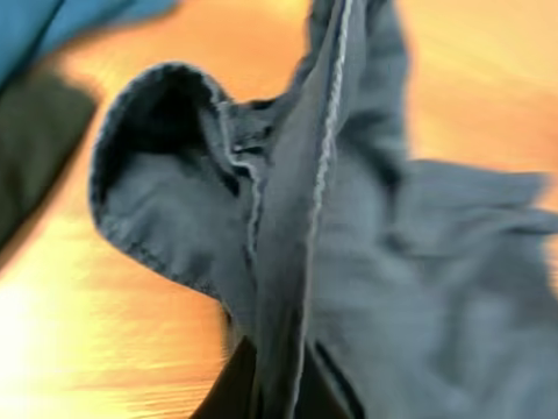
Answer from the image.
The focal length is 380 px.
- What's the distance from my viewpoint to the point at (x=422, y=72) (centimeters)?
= 38.8
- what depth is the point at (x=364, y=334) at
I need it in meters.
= 0.260
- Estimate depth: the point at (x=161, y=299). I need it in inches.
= 8.5
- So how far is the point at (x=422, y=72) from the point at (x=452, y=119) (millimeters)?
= 57
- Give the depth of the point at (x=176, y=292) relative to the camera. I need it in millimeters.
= 220
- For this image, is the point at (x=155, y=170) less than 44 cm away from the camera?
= yes
